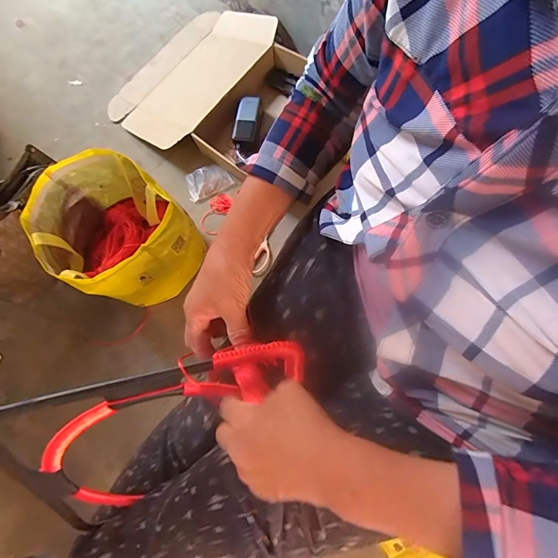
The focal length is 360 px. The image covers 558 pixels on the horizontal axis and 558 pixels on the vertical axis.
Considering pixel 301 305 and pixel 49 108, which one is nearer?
pixel 301 305

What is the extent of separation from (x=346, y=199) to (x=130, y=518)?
489 millimetres

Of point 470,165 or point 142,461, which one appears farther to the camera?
point 142,461

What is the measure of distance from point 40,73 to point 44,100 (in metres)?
0.116

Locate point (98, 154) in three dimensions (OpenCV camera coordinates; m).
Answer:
(-0.327, -0.227, 0.632)

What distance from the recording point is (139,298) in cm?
71.9

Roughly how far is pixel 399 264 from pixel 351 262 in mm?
96

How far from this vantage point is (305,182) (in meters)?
0.402

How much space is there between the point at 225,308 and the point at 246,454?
0.135 m

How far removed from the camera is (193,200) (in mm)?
858

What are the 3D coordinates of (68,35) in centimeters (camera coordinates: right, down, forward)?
(-63.8, -74.1, 102.5)

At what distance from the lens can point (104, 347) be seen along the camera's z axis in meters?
0.776

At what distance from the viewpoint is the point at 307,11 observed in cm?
73.2

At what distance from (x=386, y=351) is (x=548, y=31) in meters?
0.243

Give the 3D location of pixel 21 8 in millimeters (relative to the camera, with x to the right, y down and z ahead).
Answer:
(-808, -852, 1057)

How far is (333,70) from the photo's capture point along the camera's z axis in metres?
0.343

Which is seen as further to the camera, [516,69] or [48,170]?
[48,170]

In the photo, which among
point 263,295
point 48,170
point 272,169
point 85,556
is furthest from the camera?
point 48,170

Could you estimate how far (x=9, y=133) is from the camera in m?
0.914

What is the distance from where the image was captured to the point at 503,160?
18.0 cm

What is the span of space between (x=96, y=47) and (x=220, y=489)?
1186mm

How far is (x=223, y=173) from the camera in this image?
2.791 ft

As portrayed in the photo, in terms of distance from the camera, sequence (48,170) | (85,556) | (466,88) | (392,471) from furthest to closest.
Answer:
1. (48,170)
2. (85,556)
3. (392,471)
4. (466,88)
